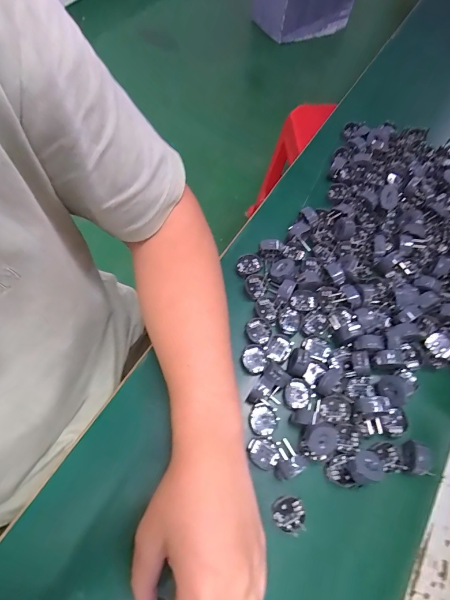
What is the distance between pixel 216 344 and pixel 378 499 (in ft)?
0.656

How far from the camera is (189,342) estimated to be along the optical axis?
284 mm

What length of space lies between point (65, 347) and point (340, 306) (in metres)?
0.281

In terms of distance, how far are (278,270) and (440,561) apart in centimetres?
29.5

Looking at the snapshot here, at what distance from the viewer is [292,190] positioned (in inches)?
18.29

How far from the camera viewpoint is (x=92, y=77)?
0.766ft

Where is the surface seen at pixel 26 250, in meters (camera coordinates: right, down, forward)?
(-0.140, -0.035, 0.238)

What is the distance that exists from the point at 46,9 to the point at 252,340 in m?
0.295

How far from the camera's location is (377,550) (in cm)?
28.6

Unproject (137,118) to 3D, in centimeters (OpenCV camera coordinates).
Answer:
(-7.4, -15.4, 28.7)

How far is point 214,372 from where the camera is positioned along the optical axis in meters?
0.282

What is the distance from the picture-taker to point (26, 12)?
0.183 m

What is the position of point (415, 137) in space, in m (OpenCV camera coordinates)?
(0.275, -0.235, 0.487)

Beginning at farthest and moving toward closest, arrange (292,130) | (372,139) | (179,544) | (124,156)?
(292,130), (372,139), (124,156), (179,544)

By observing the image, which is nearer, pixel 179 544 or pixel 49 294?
pixel 179 544

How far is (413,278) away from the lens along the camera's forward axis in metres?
0.381

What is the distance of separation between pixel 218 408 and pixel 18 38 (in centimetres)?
26.5

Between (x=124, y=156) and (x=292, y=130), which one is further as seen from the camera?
(x=292, y=130)

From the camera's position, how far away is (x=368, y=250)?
391mm

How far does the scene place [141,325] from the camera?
48.6 cm

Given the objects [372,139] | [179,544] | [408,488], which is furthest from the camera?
[372,139]

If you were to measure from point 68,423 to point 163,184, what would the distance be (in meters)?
0.284

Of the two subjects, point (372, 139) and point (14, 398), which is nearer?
point (14, 398)
